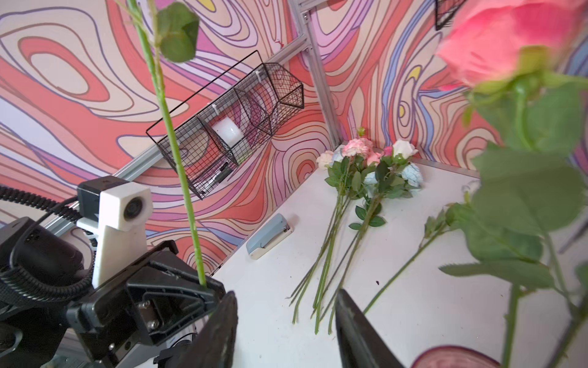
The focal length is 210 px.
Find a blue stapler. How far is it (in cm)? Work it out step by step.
Location: (268, 235)
Endpoints: (248, 252), (286, 221)
Span in the image = √((286 − 248)² + (252 − 221)²) = 49 px
Physical span ≈ 14.2 cm
Distance from the camera = focal length × physical span / span in the image = 210 × 14.2 / 49 = 60.9 cm
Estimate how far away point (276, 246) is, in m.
0.631
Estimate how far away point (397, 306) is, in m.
0.405
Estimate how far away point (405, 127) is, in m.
0.629
